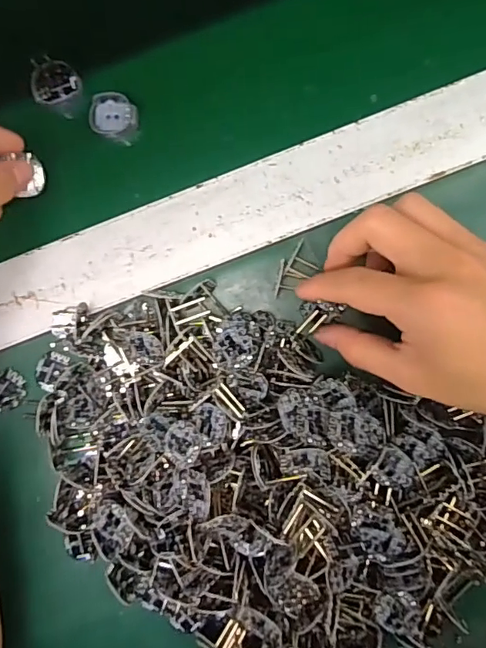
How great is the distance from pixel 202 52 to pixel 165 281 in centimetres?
15.6

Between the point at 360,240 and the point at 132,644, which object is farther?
the point at 132,644

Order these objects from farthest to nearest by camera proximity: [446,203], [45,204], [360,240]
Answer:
[45,204]
[446,203]
[360,240]

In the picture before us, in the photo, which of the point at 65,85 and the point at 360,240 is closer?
the point at 360,240

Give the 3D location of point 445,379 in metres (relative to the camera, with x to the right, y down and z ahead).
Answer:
(0.096, 0.026, 0.243)

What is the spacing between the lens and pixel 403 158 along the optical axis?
0.301m

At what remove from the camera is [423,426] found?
0.283 m

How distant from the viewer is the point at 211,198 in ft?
1.020

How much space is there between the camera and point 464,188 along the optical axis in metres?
0.302

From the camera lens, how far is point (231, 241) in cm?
31.0

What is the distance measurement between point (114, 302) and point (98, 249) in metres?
0.034

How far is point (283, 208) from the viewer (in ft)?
1.010

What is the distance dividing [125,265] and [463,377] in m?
0.200

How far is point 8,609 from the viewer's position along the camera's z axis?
1.092 feet

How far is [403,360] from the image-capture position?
0.258 metres

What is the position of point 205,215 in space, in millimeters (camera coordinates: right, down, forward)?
(-23, -66, 312)

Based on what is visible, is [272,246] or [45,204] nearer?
[272,246]

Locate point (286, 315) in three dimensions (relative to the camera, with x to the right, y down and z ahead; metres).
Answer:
(0.026, -0.005, 0.314)

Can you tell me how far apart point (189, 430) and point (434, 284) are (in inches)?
5.80

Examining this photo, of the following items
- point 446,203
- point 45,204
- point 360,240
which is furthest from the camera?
point 45,204

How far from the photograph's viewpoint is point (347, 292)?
252mm

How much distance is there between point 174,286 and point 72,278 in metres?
0.063

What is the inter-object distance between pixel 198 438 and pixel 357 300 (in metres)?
0.112
